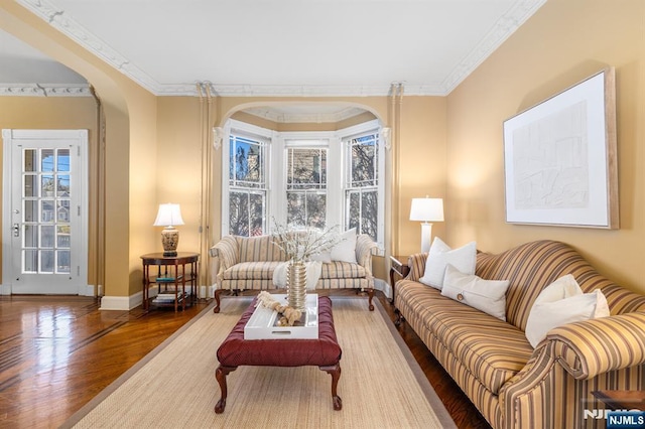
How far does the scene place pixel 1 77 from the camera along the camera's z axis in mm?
4184

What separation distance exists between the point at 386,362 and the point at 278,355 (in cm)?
110

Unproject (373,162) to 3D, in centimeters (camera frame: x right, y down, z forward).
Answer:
(83, -84, 508)

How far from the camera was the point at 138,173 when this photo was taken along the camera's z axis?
4184mm

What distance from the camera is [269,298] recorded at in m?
2.65

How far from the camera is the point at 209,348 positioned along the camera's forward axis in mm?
2906

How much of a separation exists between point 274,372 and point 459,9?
11.4 feet

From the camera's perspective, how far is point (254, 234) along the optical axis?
5312 millimetres

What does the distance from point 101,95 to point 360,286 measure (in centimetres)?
403

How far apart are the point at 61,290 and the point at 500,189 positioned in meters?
5.92

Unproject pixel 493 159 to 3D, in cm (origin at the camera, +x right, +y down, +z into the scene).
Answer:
(178, -57, 325)

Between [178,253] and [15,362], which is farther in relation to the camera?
[178,253]

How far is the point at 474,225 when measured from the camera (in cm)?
367

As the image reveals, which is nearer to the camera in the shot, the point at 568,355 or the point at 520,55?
the point at 568,355

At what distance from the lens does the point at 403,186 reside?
450cm

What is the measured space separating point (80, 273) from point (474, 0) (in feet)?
19.1

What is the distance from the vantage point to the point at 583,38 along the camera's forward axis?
7.04 ft

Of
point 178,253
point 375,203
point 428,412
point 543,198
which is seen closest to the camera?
point 428,412

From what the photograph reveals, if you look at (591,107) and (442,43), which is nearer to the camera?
(591,107)

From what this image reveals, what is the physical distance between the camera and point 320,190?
17.9 ft

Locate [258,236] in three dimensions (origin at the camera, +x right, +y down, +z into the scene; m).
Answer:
(-1.03, 0.35, 5.01)

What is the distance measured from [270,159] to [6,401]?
166 inches

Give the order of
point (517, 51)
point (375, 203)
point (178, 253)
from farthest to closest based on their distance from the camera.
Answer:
1. point (375, 203)
2. point (178, 253)
3. point (517, 51)
